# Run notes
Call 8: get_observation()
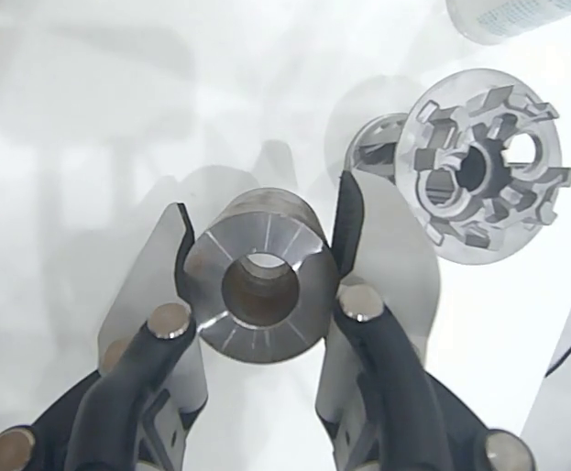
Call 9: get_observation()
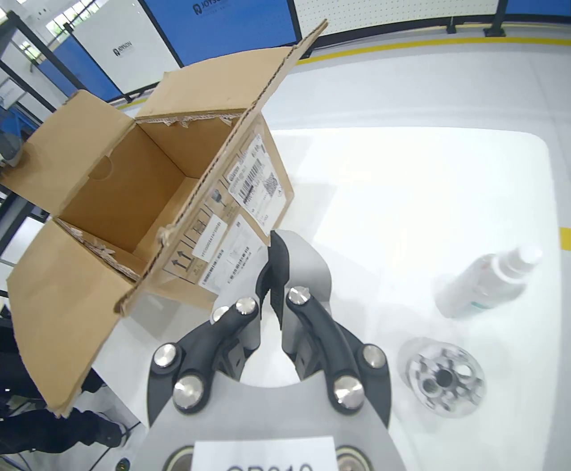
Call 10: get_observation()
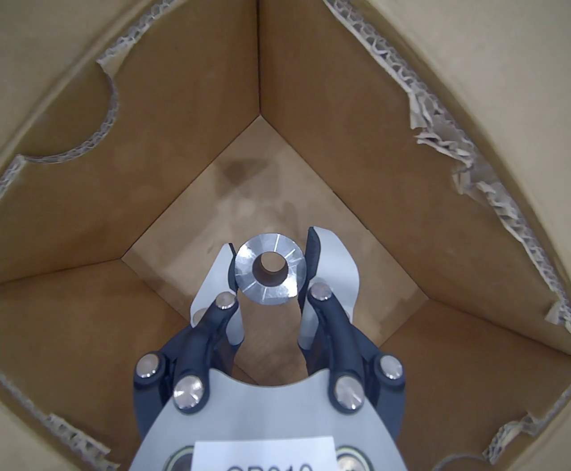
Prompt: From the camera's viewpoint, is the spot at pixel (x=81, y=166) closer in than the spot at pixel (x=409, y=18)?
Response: No.

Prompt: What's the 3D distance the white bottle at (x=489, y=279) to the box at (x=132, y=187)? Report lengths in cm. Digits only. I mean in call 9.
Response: 53.3

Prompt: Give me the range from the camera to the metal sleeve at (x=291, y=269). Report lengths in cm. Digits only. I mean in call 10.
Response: 10.0

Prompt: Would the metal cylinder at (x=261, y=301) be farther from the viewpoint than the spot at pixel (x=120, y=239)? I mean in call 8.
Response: No.

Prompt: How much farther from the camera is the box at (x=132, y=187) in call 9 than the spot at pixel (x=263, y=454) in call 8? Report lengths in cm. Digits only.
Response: 22.7

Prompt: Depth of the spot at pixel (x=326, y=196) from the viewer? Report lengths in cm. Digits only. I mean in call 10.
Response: 23.7

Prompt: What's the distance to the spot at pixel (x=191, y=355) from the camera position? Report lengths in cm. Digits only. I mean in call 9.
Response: 6.7

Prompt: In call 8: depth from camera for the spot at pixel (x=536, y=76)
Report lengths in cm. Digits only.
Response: 18.9

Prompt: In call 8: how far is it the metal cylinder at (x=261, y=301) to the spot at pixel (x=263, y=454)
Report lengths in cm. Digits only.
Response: 11.2

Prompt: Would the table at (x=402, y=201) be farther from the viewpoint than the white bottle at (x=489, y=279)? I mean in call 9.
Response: Yes.

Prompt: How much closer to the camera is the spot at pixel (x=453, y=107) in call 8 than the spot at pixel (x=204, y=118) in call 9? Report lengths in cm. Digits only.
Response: 17.4

